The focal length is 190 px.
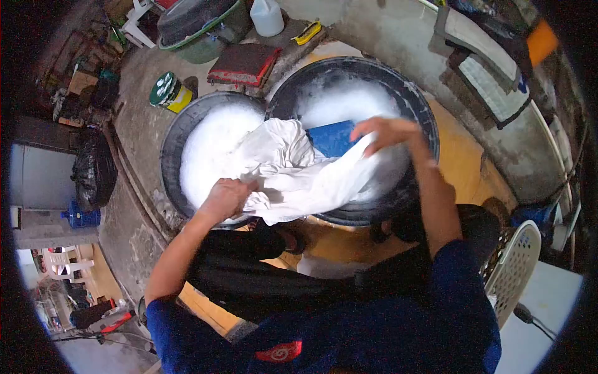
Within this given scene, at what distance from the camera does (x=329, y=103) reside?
2.112 ft

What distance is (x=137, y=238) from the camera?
32.37 inches

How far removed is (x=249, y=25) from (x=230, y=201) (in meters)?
0.987

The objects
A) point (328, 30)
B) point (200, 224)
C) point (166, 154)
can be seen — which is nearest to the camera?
point (200, 224)

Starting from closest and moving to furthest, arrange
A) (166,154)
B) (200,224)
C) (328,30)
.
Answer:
(200,224), (166,154), (328,30)

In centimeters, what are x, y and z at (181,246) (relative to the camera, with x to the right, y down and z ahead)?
(-21.5, 10.6, 27.4)

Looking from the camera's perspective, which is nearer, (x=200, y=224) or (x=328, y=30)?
(x=200, y=224)

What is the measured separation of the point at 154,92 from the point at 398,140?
99.3 cm

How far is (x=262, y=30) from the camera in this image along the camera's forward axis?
0.709 meters

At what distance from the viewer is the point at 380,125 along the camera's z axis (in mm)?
343

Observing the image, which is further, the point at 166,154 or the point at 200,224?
the point at 166,154

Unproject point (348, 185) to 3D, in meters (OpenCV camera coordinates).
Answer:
(0.104, -0.001, 0.441)

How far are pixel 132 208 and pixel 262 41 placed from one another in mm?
1129

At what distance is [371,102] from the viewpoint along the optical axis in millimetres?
606

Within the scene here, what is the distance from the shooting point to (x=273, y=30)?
0.717m

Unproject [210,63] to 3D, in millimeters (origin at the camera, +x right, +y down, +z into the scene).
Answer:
(-486, -637, 756)

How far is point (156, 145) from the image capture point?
80.5 cm

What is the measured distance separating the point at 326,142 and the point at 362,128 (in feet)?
0.609

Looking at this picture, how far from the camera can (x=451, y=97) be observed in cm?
59.3

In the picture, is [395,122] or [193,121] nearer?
[395,122]

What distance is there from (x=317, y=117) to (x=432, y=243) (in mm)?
560

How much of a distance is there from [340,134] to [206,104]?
51.9 cm

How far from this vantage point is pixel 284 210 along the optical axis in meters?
0.445
